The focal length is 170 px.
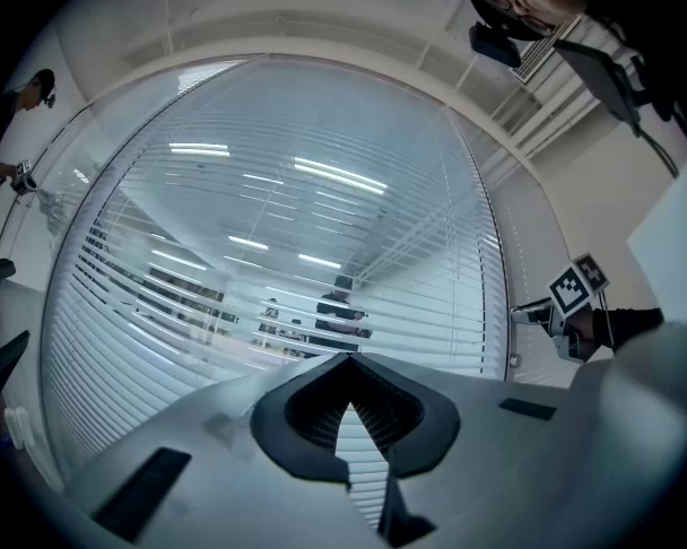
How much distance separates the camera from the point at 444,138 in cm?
46.5

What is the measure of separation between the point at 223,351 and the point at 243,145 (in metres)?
0.371

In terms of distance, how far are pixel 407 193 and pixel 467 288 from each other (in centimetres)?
23.3

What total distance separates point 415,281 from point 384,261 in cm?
6.5

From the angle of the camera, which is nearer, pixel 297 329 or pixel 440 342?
pixel 297 329

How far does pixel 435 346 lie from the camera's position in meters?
0.251

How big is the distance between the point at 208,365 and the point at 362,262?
0.836 feet

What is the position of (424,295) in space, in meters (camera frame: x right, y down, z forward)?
(0.137, 0.036, 0.273)

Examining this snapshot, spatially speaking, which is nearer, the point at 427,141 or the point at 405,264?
the point at 405,264

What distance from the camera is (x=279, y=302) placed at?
21.5cm

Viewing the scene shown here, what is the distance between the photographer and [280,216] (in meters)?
0.240

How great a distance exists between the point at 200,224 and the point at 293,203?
14.9cm

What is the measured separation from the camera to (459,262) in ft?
1.035

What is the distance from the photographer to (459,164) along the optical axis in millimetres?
428

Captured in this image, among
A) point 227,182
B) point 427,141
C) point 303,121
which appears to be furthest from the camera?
point 427,141

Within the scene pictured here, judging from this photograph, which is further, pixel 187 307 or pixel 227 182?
pixel 227 182

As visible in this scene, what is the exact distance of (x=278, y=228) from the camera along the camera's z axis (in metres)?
0.237

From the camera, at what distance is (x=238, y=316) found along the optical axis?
0.193 m

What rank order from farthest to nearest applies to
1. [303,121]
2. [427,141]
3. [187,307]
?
[427,141]
[303,121]
[187,307]

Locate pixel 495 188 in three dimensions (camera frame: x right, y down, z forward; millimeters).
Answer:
(557, -313, 456)

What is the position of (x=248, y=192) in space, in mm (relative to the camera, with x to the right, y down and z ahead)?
(-156, -133, 240)

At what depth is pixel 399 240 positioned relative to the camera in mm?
289

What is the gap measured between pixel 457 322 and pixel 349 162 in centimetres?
37.7
